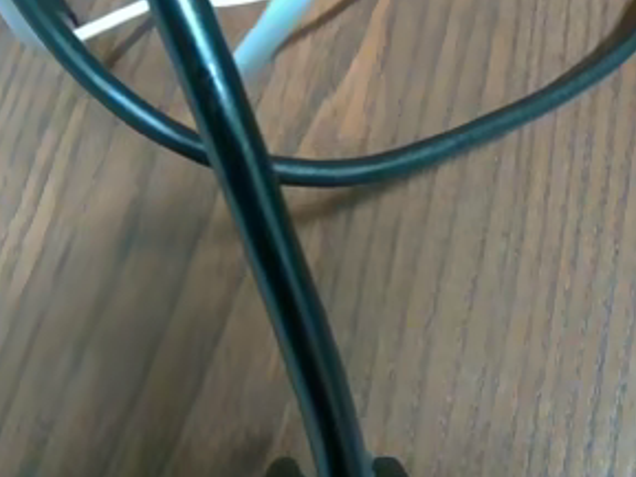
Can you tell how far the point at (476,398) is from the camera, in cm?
Estimated at 13.5 cm.

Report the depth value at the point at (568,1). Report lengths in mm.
Roughly 157 mm.

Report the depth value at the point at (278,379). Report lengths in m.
0.150 m, roughly.

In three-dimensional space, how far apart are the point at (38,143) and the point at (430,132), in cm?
Somewhere around 10.8 cm.

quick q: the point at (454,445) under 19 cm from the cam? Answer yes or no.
yes

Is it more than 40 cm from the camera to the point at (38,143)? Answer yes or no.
no

